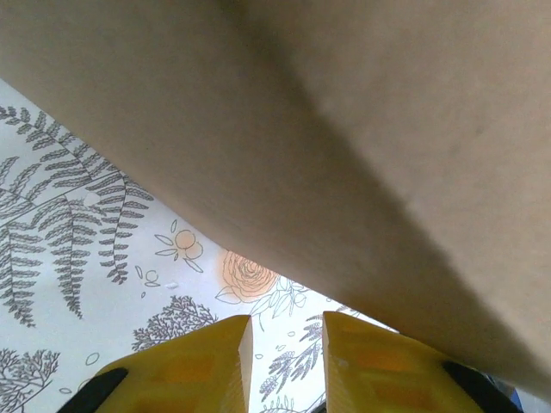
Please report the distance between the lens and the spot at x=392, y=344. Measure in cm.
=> 7.2
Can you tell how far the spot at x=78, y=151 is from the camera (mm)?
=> 152
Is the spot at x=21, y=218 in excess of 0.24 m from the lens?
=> no
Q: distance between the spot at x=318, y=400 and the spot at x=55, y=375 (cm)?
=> 16.1
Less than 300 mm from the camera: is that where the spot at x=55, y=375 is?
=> yes
